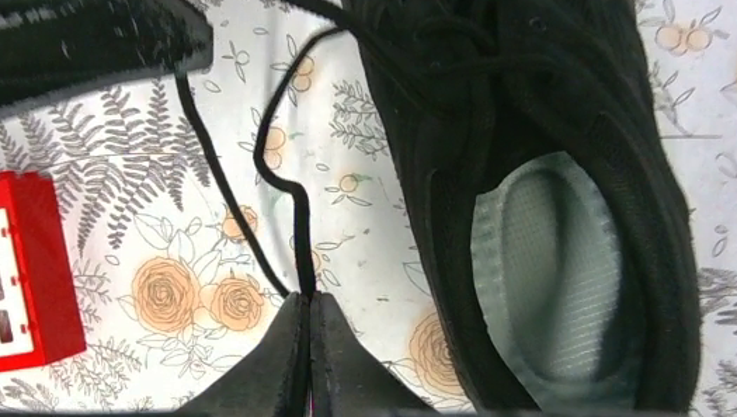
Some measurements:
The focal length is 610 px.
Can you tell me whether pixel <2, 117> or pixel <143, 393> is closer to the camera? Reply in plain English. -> Pixel <2, 117> is nearer.
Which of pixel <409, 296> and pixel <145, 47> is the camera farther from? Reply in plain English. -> Pixel <409, 296>.
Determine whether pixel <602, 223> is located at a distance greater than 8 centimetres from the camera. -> yes
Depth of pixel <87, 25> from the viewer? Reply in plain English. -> It's 15.1 centimetres away.
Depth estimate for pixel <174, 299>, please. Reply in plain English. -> Maybe 30.1 centimetres.
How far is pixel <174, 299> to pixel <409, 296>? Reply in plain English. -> Just about 12.0 centimetres.
